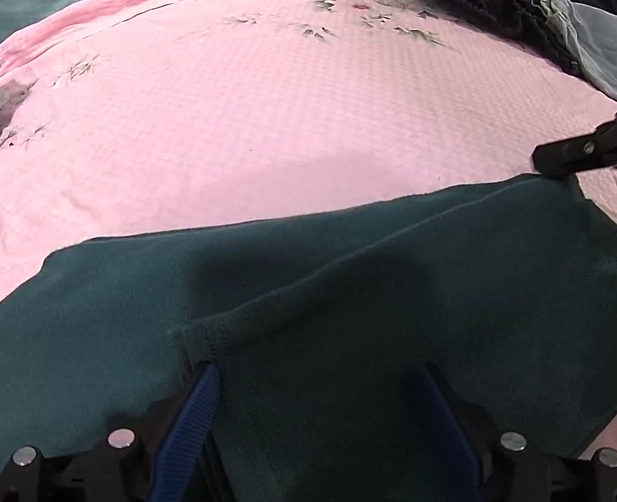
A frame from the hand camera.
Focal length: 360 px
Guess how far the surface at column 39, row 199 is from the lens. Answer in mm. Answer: Seen from the camera, the surface at column 39, row 199 lies at a depth of 182 millimetres.
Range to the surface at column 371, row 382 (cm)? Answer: From the viewpoint of this photo, the surface at column 371, row 382 is 10.9 centimetres away.
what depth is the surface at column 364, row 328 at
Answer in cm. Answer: The surface at column 364, row 328 lies at roughly 11.8 centimetres from the camera.
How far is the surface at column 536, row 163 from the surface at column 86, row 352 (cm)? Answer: Measured in 3D, the distance from the surface at column 536, row 163 to the surface at column 86, row 352 is 22.9 centimetres.
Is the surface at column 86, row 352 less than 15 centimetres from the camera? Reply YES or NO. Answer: YES
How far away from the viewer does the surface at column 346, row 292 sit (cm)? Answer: The z-distance from the camera to the surface at column 346, row 292 is 12.4 centimetres.
